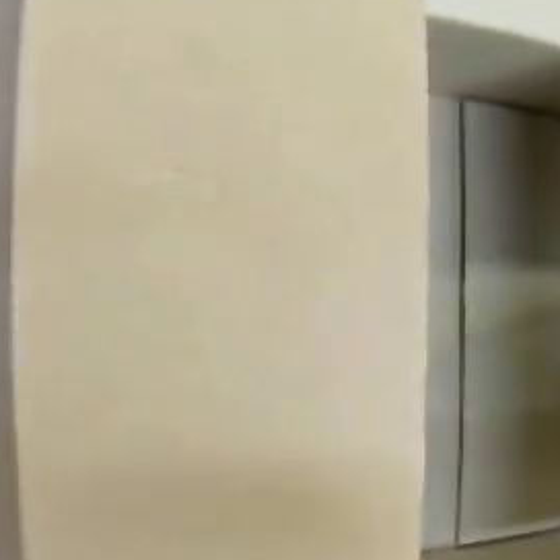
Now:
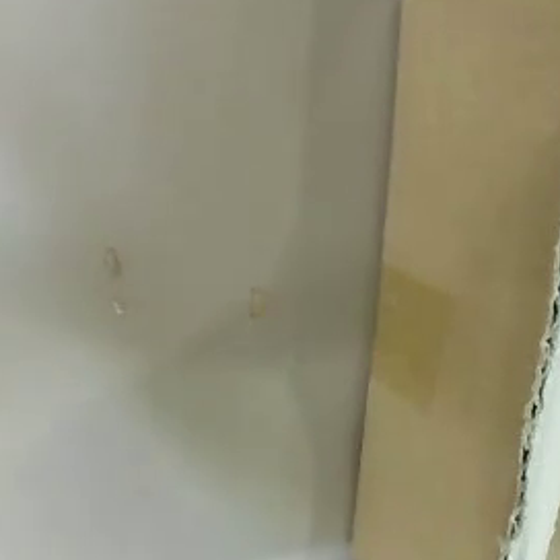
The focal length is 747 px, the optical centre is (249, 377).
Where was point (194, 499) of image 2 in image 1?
out of view
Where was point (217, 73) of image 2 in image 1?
out of view
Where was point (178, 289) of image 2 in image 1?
out of view
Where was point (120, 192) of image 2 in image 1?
out of view
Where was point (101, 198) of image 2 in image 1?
out of view
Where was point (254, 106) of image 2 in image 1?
out of view
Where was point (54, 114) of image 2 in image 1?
out of view
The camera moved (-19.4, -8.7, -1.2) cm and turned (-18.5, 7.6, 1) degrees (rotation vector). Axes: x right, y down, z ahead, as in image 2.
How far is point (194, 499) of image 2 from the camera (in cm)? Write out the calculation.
Same point in image 1: out of view, so can't triangulate
Depth by eye ≈ 29.2 cm
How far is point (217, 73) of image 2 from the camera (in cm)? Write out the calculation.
Same point in image 1: out of view, so can't triangulate
Depth by eye ≈ 22.9 cm
